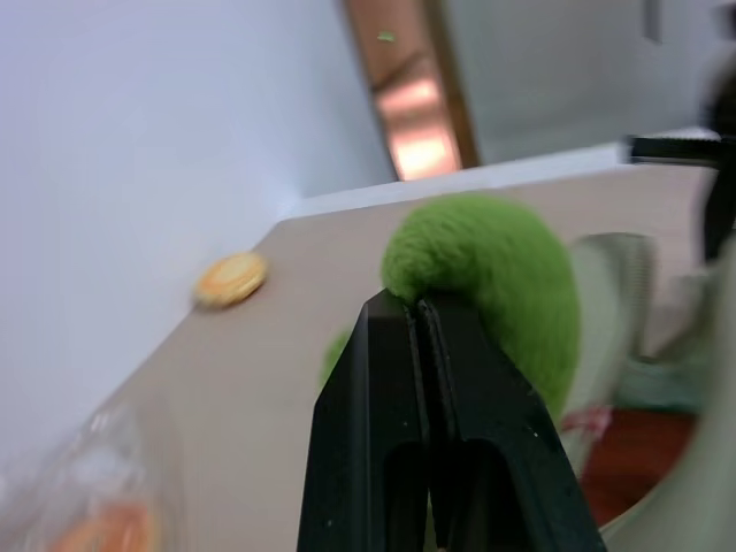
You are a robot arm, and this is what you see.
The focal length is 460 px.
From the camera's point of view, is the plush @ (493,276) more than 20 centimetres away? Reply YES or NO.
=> NO
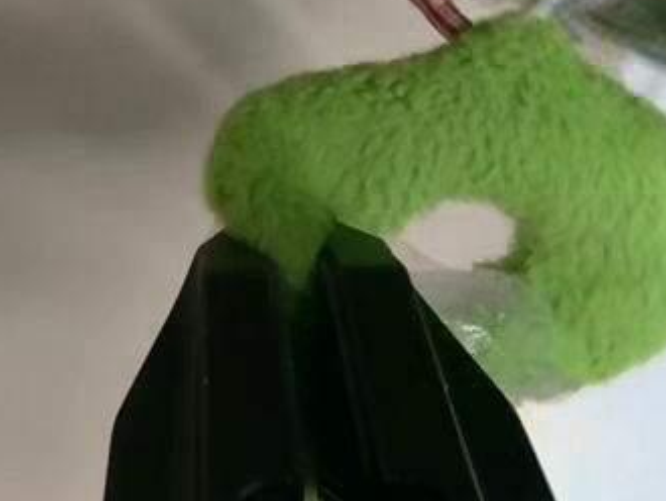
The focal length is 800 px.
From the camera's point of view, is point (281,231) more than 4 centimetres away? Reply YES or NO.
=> YES
